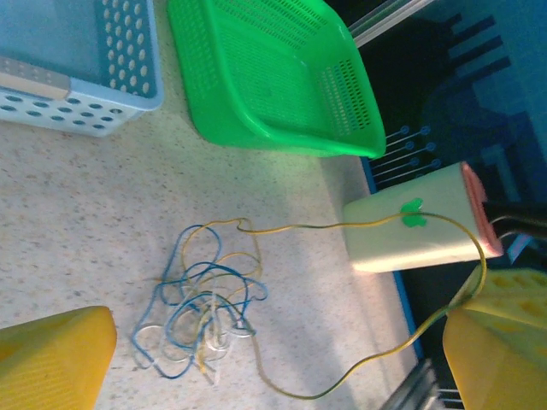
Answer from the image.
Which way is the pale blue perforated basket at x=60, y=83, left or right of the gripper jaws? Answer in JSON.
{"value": "left"}

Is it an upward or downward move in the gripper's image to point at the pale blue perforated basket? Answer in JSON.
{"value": "up"}

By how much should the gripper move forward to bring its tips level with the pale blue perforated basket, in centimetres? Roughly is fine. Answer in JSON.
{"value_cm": 13}

